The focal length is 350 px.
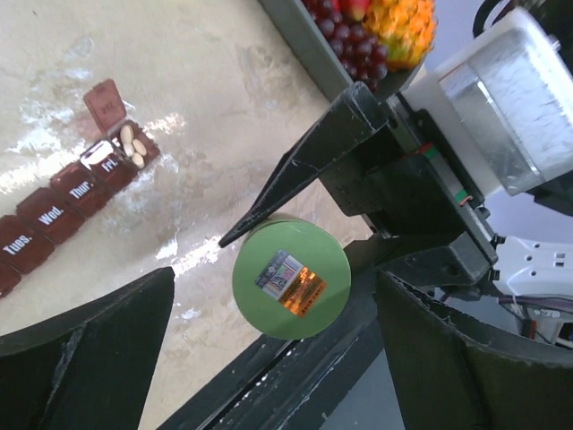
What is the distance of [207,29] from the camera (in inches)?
14.44

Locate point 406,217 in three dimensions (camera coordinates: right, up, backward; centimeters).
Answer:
(5.9, 0.0, -18.0)

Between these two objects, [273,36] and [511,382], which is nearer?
[511,382]

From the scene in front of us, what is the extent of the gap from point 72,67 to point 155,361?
0.906 feet

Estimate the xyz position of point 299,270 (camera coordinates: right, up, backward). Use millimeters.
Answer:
(3, -22, -145)

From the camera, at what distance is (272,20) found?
41.4 cm

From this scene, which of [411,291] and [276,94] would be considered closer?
[411,291]

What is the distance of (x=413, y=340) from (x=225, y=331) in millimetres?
301

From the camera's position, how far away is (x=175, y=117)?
0.342 meters

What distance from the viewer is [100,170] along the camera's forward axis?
27.9 cm

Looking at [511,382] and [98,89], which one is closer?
[511,382]

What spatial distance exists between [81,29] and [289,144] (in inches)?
9.20

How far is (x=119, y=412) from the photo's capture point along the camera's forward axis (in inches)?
3.90

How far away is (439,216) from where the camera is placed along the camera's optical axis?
0.160 meters

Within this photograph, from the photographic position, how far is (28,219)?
24.9 centimetres

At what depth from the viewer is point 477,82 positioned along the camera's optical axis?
0.318 feet

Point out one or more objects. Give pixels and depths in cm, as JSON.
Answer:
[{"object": "round cap", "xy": [291, 276], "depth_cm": 14.4}]

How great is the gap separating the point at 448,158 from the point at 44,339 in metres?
0.153
